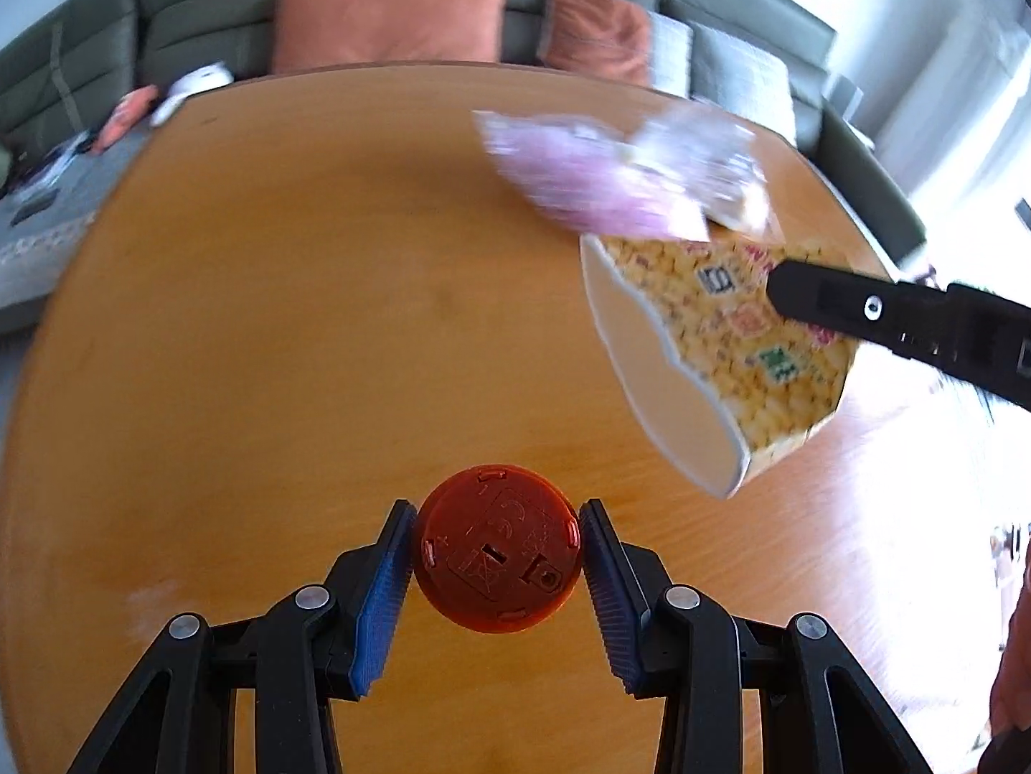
If this image were projected onto a see-through screen, is the plastic bag at pixel <686, 166> on the left or right for viewers on the projector's side?
Answer:
right
Drag the plastic bag at pixel <686, 166> horizontally toward the nearest side edge of the frame. Which of its sides is at the front, right or left?
Answer:
right
